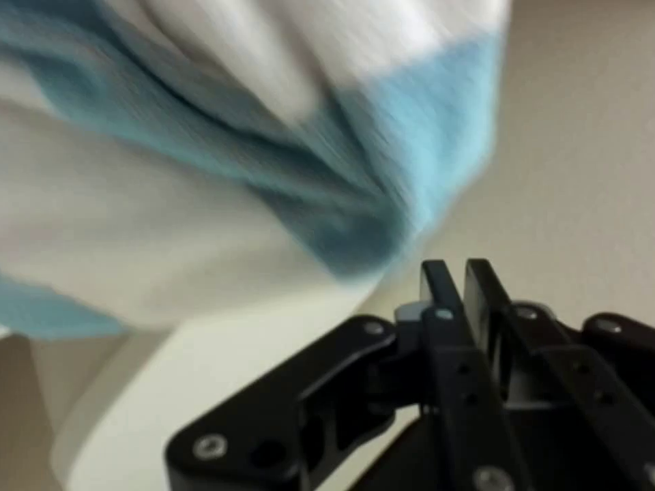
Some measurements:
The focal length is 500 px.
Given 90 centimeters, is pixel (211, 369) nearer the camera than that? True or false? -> True
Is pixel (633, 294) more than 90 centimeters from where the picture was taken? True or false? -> False
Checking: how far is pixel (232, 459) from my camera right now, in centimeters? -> Close to 8.3 centimeters.
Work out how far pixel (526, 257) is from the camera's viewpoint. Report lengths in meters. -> The camera is 0.584 meters from pixel (526, 257).
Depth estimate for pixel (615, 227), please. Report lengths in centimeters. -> Pixel (615, 227) sits about 53.7 centimeters away.
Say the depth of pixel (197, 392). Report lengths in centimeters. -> Depth: 49.0 centimeters.
